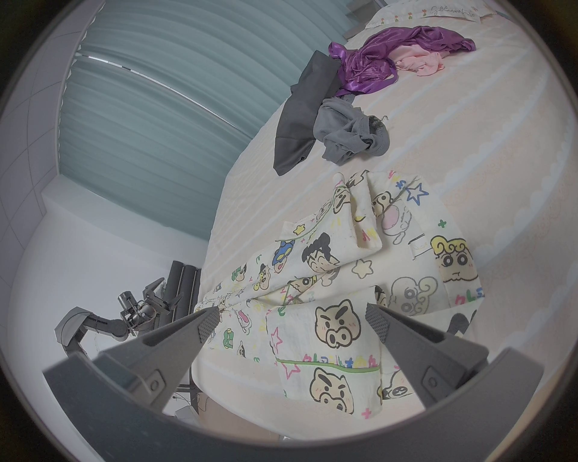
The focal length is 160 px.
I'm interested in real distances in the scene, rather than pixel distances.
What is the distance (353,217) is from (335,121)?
0.195 meters

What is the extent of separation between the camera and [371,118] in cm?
17.5

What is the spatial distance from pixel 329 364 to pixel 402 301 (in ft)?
0.279

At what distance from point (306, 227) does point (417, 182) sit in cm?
16.1

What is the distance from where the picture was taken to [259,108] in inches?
44.48

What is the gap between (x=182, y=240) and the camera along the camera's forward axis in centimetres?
198.2

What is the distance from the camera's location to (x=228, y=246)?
516mm

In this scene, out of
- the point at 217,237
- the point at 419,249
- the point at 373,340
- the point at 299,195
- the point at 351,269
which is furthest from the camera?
the point at 217,237

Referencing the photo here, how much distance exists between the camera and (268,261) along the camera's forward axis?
0.890 ft

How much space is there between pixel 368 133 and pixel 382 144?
2.4 centimetres

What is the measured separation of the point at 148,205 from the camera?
5.209 ft

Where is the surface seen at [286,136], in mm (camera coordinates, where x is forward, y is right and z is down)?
(339, -5, -230)

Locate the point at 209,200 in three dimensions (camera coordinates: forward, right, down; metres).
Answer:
(1.809, -0.993, -0.387)

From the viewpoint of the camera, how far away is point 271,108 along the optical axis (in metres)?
1.147

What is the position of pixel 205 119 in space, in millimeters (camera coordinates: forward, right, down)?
(1102, -742, -1005)

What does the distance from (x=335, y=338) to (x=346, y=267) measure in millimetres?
80

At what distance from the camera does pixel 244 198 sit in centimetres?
58.6

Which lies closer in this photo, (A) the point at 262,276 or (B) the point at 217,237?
(A) the point at 262,276

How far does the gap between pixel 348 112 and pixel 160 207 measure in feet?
7.541

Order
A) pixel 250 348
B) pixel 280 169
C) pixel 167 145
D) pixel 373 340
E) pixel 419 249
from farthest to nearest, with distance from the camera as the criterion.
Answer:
pixel 167 145, pixel 280 169, pixel 250 348, pixel 419 249, pixel 373 340

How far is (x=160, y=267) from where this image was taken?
1631mm

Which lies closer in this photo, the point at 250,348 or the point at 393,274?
the point at 393,274

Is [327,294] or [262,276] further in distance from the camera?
[262,276]
